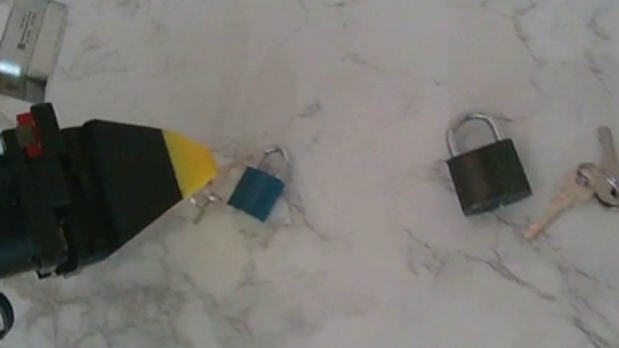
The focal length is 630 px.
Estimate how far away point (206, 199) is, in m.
0.365
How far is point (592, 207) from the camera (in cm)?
27.5
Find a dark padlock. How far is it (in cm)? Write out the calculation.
Location: (489, 177)
Edges: (449, 171), (514, 149)
Size in pixels = √((514 - 449)² + (171 - 149)²) = 69 px
True size ≈ 3.1 cm
Distance = focal length · true size / size in pixels = 630 · 3.1 / 69 = 28.3 cm
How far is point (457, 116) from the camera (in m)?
0.318
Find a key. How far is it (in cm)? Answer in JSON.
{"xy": [578, 185], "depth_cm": 28.1}
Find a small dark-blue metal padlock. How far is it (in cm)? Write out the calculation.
Location: (257, 193)
Edges: (243, 170), (282, 190)
Size in pixels = √((282 - 243)² + (190 - 170)²) = 44 px
True size ≈ 2.4 cm
Distance = focal length · true size / size in pixels = 630 · 2.4 / 44 = 34.4 cm
